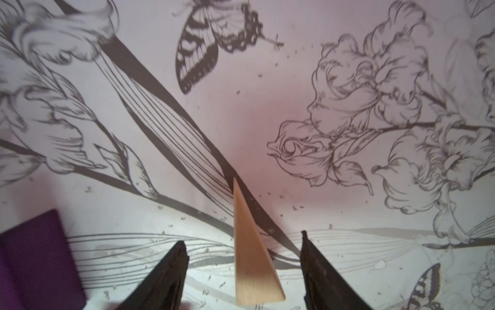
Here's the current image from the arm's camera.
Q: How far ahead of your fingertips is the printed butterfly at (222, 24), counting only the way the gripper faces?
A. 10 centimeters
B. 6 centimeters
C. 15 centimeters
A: B
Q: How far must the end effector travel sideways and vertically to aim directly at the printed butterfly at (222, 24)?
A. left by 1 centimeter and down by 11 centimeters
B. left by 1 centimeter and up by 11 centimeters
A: B
